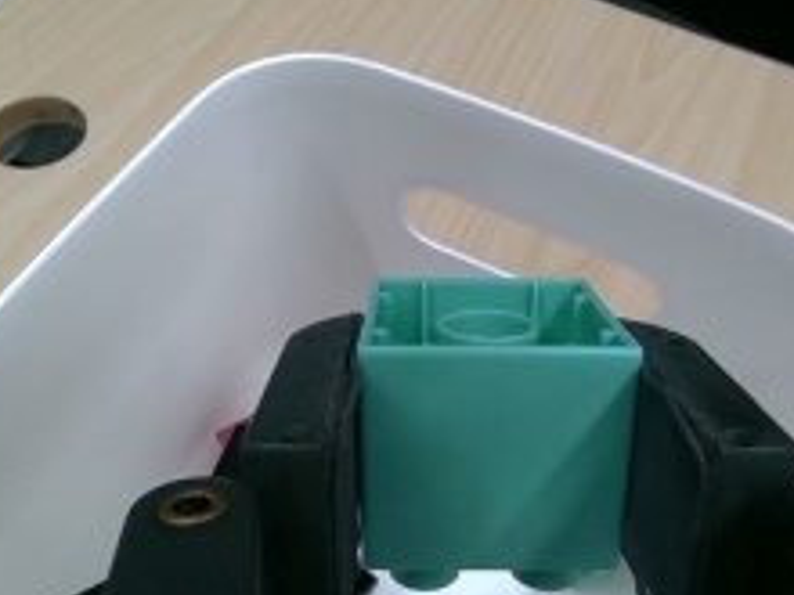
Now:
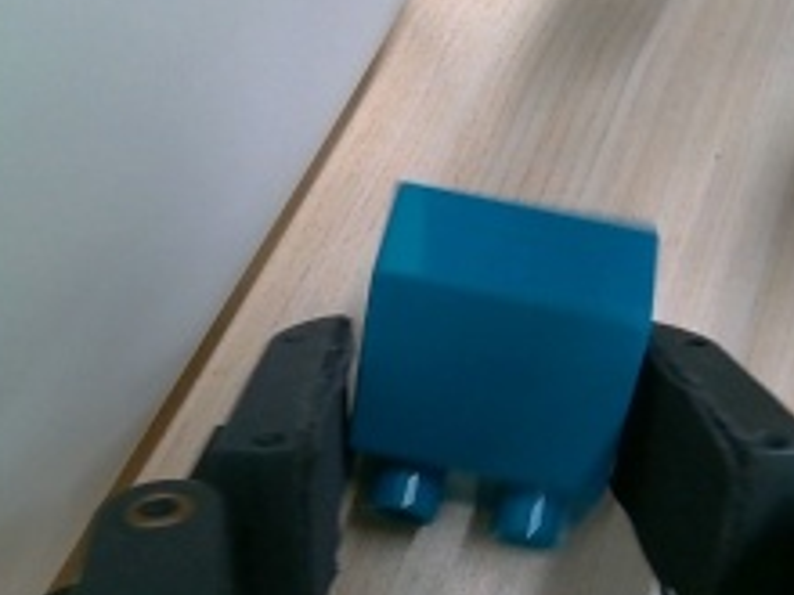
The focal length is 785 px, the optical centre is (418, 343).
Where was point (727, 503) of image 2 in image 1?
on the gripper
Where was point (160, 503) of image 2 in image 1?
on the gripper
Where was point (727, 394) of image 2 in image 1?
on the gripper
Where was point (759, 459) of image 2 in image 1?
on the gripper
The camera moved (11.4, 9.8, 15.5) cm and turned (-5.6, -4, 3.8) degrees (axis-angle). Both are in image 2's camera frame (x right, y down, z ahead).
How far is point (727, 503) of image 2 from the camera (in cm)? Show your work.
Same point in image 1: it moves with the camera, so can't triangulate
Estimated depth ≈ 7.0 cm
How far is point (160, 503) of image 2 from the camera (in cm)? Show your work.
Same point in image 1: it moves with the camera, so can't triangulate
Estimated depth ≈ 6.8 cm
